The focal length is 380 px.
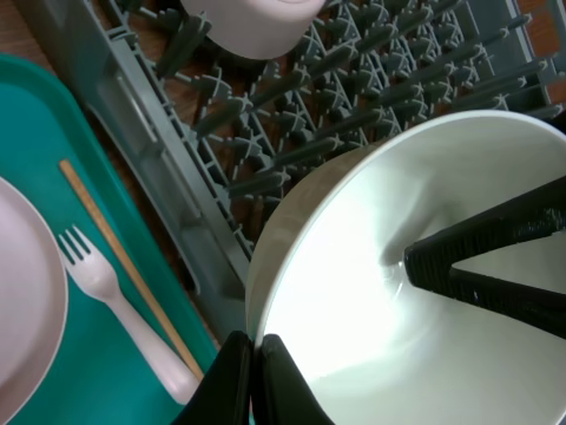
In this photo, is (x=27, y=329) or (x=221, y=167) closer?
(x=27, y=329)

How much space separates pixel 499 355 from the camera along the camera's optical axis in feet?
0.467

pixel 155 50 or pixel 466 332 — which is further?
pixel 155 50

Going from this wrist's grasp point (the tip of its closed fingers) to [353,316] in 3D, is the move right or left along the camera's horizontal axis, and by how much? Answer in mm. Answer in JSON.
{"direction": "right", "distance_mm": 34}

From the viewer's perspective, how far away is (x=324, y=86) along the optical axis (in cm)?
35.8

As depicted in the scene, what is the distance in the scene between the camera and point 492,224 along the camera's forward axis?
0.119 metres

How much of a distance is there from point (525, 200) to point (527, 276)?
0.043m

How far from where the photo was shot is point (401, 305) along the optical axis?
153 mm

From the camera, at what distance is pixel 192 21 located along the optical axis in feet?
0.730

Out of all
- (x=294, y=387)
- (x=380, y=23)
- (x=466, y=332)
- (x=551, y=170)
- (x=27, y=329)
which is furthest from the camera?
(x=380, y=23)

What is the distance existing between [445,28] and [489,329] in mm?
419

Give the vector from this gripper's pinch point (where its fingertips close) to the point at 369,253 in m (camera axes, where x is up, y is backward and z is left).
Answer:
(0.019, -0.048, -0.040)

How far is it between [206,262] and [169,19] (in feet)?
0.602

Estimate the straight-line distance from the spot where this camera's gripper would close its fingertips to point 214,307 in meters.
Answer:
0.184

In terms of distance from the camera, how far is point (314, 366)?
5.54 inches

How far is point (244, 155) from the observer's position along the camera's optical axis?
0.303 metres

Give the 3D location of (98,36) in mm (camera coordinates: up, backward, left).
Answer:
(88, -184, 92)

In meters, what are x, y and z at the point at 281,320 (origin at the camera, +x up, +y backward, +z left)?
(-0.036, -0.129, 0.001)

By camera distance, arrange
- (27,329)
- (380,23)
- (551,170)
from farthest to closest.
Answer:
1. (380,23)
2. (27,329)
3. (551,170)

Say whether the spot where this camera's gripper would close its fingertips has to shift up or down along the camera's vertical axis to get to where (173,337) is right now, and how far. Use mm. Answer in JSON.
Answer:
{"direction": "down", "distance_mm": 60}

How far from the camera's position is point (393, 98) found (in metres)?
0.393

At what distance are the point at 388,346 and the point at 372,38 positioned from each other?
32.5 centimetres

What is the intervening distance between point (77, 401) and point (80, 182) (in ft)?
0.493

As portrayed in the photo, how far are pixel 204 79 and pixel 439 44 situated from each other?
0.314m

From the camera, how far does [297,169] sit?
335 mm

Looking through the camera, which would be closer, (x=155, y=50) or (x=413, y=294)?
(x=413, y=294)

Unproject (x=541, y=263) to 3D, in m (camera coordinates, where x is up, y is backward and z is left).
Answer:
(-0.018, -0.141, -0.091)
